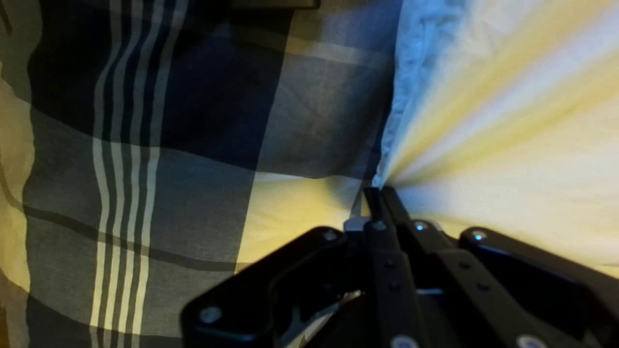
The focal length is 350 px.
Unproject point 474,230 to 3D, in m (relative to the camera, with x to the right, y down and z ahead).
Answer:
(0.056, 0.019, 0.123)

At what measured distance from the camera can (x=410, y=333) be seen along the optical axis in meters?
0.071

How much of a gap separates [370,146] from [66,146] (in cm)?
19.4

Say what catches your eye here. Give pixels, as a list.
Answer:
- white cloth (522, 159)

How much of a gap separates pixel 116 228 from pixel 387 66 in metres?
0.210

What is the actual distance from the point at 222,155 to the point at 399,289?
0.162 metres

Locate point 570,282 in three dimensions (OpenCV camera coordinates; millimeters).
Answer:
(70, 29, 96)

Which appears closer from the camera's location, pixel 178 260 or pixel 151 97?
pixel 151 97

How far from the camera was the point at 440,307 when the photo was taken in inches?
3.55

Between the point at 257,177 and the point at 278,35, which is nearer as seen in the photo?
the point at 278,35

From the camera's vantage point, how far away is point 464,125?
17.2 centimetres

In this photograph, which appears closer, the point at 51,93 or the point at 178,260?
the point at 51,93

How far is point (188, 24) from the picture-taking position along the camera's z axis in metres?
0.193

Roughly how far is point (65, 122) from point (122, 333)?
171mm

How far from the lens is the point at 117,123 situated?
0.213 metres

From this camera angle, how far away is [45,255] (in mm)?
265

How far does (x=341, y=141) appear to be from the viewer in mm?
224

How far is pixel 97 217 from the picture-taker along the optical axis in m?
0.245
